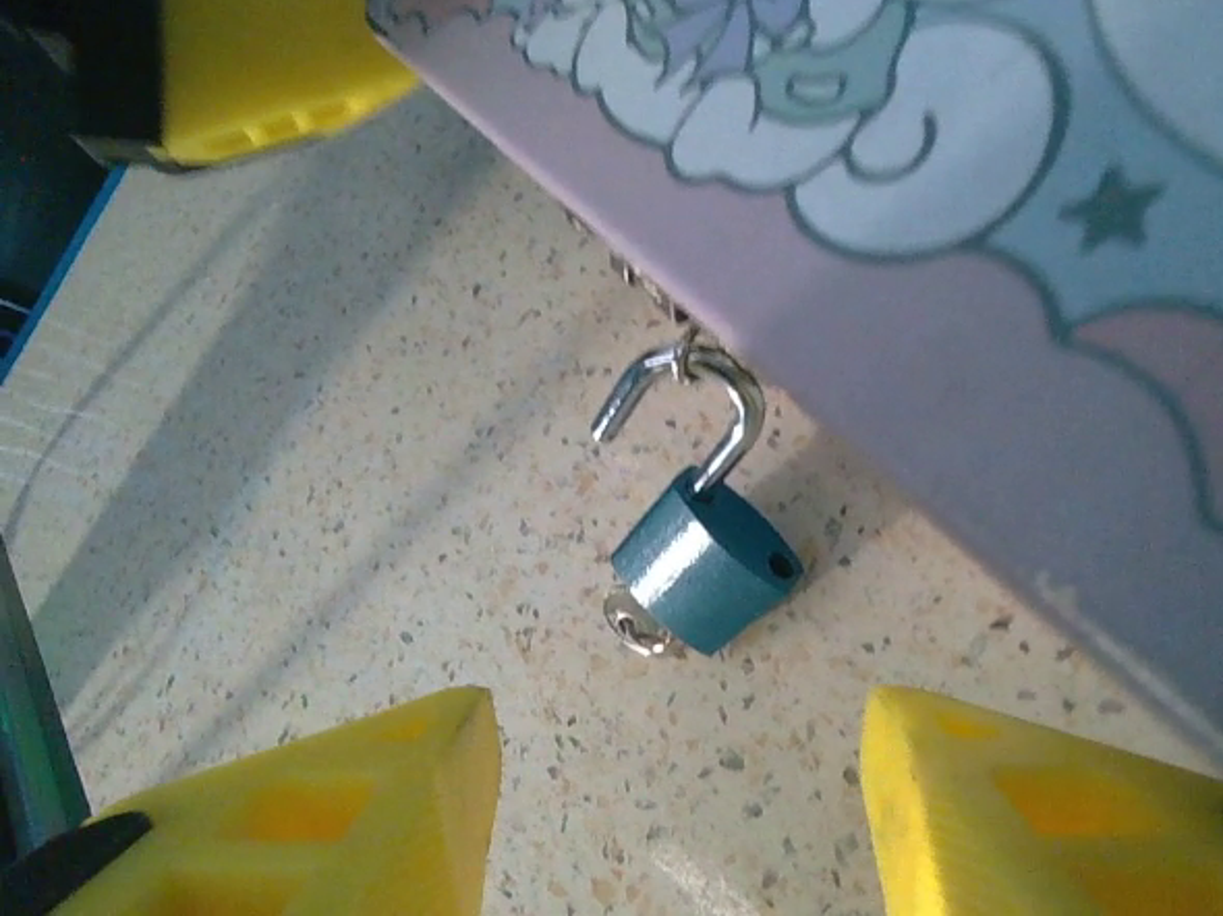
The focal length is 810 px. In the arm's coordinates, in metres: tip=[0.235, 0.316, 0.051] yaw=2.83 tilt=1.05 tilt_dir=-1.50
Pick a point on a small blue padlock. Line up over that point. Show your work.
Small blue padlock: pixel (705, 560)
Spot straight below the gripper: (830, 755)
Error right in the picture ≈ -0.008 m
Error up in the picture ≈ 0.027 m
Picture right, in the arm's axes = (cos(yaw), sin(yaw)) = (cos(2.83), sin(2.83)) = (-0.952, 0.307)
Picture up, in the arm's axes = (-sin(yaw), cos(yaw)) = (-0.307, -0.952)
Move = error right * picture right + error up * picture up = -0.008 * (-0.952, 0.307) + 0.027 * (-0.307, -0.952) = (-0.001, -0.028) m
Goal = tip + move = (0.235, 0.316) + (-0.001, -0.028) = (0.234, 0.288) m
Length of the move = sqrt((-0.001)^2 + (-0.028)^2) = 0.028 m
Already lined up (within 0.02 m)? 0.028 >= 0.02, so no
